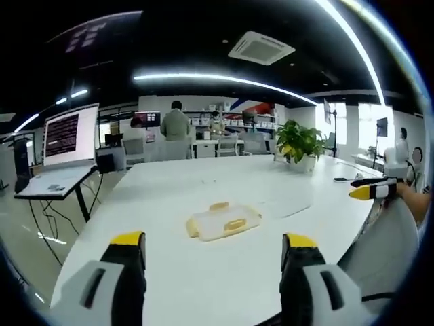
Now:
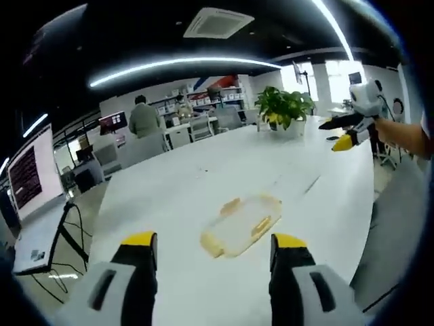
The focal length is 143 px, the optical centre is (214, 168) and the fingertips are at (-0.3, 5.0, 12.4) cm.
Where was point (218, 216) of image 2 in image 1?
[206, 210]
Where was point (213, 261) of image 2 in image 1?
[188, 239]
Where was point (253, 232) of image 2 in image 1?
[226, 227]
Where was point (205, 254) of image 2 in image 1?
[185, 233]
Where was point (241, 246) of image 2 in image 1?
[213, 235]
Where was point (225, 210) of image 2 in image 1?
[214, 208]
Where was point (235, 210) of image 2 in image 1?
[222, 211]
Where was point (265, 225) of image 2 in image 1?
[239, 225]
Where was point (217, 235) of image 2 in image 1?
[199, 223]
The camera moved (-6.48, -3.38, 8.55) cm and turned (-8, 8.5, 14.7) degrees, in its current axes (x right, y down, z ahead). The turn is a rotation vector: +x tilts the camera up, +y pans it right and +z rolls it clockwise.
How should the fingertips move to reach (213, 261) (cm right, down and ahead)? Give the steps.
Same point in image 1: (188, 239)
Lens distortion: too large to triangulate
Depth by eye ≈ 22.4 cm
Right of the camera ≈ -0.2 cm
Down from the camera ≈ 17.2 cm
Offset = (right, down, depth) - fingertips = (-0.2, 17.2, 22.4) - (-0.3, 5.0, 12.4) = (0.1, 12.2, 10.0) cm
Between the fingers? no
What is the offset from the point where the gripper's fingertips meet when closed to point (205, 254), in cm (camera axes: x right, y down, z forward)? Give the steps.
Same point in image 1: (185, 233)
Lens distortion: too large to triangulate
Depth by eye ≈ 24.3 cm
Right of the camera ≈ -1.7 cm
Down from the camera ≈ 16.7 cm
Offset = (right, down, depth) - fingertips = (-1.7, 16.7, 24.3) - (-0.3, 5.0, 12.4) = (-1.4, 11.7, 11.9) cm
Between the fingers? no
